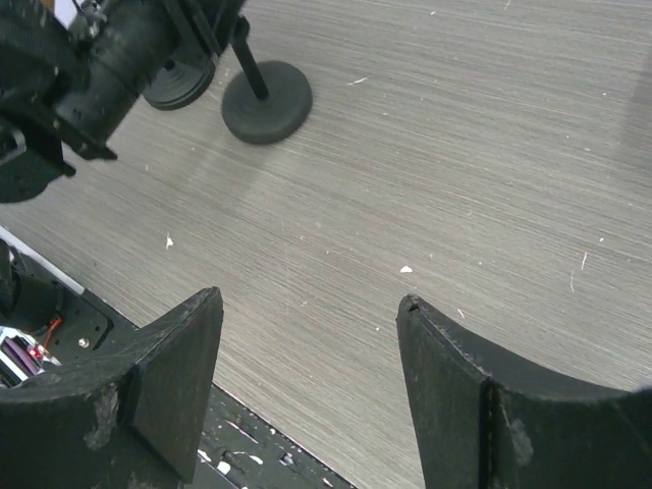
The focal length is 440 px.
> Camera-to-spot at (462,236) range?
A: 422 mm B: 222 mm C: 802 mm D: 117 mm
A
> camera to the spot at (343,458) distance pls
A: 201 mm B: 381 mm
B
> Which is further off, the spot at (352,328) or the spot at (216,148)?
A: the spot at (352,328) B: the spot at (216,148)
B
> Distance from camera to the spot at (510,90): does it exceed 300 mm?
A: No B: Yes
B
> So how far away from us is the spot at (627,180) in this picture?
A: 397 mm B: 757 mm C: 1444 mm D: 2754 mm
A
> Please tell me the depth of the spot at (493,257) as seen from the camera.
A: 821 mm B: 1657 mm C: 407 mm
C
> How distant is the spot at (352,328) from the spot at (627,180)?
A: 281 mm B: 194 mm
A
